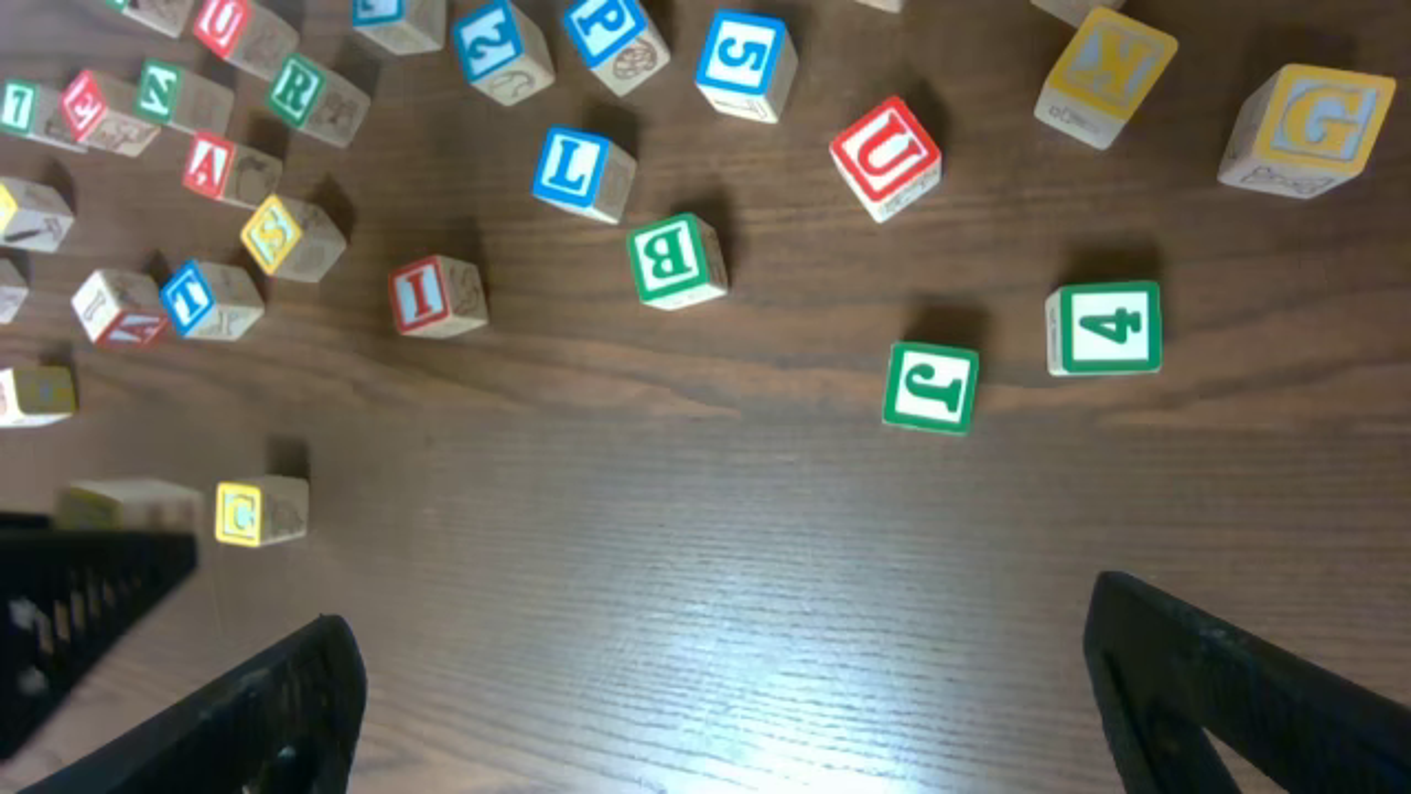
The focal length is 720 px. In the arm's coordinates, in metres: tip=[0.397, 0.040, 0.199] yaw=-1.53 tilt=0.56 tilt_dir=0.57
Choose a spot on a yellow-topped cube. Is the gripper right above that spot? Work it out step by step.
Yellow-topped cube: pixel (1118, 54)
Spot straight below the gripper: (852, 502)
Gap right in the picture ≈ 0.091 m
Gap up in the picture ≈ 0.156 m
Picture right, in the arm's axes = (cos(yaw), sin(yaw)) = (cos(-1.53), sin(-1.53)) = (0.041, -0.999)
Picture up, in the arm's axes = (-sin(yaw), cos(yaw)) = (0.999, 0.041)
Move = gap right * picture right + gap up * picture up = 0.091 * (0.041, -0.999) + 0.156 * (0.999, 0.041) = (0.160, -0.085) m
Target = tip + move = (0.397, 0.040) + (0.160, -0.085) = (0.557, -0.045) m
Distance to move = sqrt(0.160^2 + (-0.085)^2) = 0.181 m
Lined up (within 0.02 m)? 0.181 >= 0.02, so no
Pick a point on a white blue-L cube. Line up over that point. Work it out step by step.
White blue-L cube: pixel (212, 301)
Spot straight below the gripper: (852, 502)
Gap right in the picture ≈ -0.318 m
Gap up in the picture ≈ 0.092 m
Picture right, in the arm's axes = (cos(yaw), sin(yaw)) = (cos(-1.53), sin(-1.53)) = (0.041, -0.999)
Picture up, in the arm's axes = (-sin(yaw), cos(yaw)) = (0.999, 0.041)
Move = gap right * picture right + gap up * picture up = -0.318 * (0.041, -0.999) + 0.092 * (0.999, 0.041) = (0.079, 0.321) m
Target = tip + move = (0.397, 0.040) + (0.079, 0.321) = (0.476, 0.361) m
Distance to move = sqrt(0.079^2 + 0.321^2) = 0.331 m
Already lined up (within 0.02 m)? 0.331 >= 0.02, so no
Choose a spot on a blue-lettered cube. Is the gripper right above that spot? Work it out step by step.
Blue-lettered cube: pixel (585, 175)
Spot straight below the gripper: (852, 502)
Gap right in the picture ≈ -0.106 m
Gap up in the picture ≈ 0.134 m
Picture right, in the arm's axes = (cos(yaw), sin(yaw)) = (cos(-1.53), sin(-1.53)) = (0.041, -0.999)
Picture up, in the arm's axes = (-sin(yaw), cos(yaw)) = (0.999, 0.041)
Move = gap right * picture right + gap up * picture up = -0.106 * (0.041, -0.999) + 0.134 * (0.999, 0.041) = (0.130, 0.111) m
Target = tip + move = (0.397, 0.040) + (0.130, 0.111) = (0.527, 0.151) m
Distance to move = sqrt(0.130^2 + 0.111^2) = 0.171 m
Lined up (within 0.02 m)? 0.171 >= 0.02, so no
